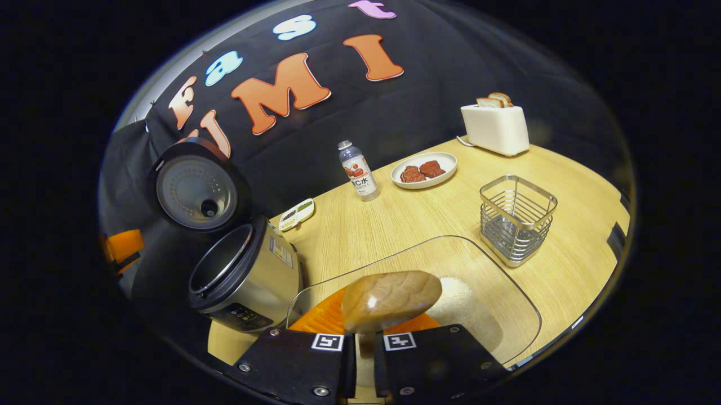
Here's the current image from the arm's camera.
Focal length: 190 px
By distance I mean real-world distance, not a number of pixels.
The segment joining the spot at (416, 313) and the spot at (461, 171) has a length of 45.6 cm.
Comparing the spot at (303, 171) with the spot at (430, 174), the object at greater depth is the spot at (303, 171).
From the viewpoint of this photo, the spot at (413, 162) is 55.6 cm away.
